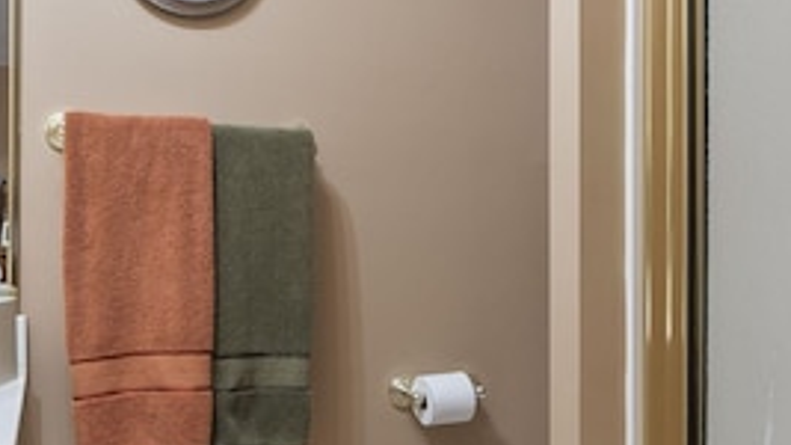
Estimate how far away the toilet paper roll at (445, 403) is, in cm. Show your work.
Opposite edges: (410, 398), (481, 398)
Real size ≈ 14.6 cm
Size in the image = 481 − 410 = 71 px
Focal length ≈ 830 px
Depth = focal length × real size / size in the image = 830 × 14.6 / 71 = 170.7 cm
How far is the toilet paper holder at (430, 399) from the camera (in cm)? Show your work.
Opposite edges: (388, 384), (482, 399)
Real size ≈ 20.5 cm
Size in the image = √((482 − 388)² + (399 − 384)²) = 95 px
Depth = focal length × real size / size in the image = 830 × 20.5 / 95 = 179.1 cm
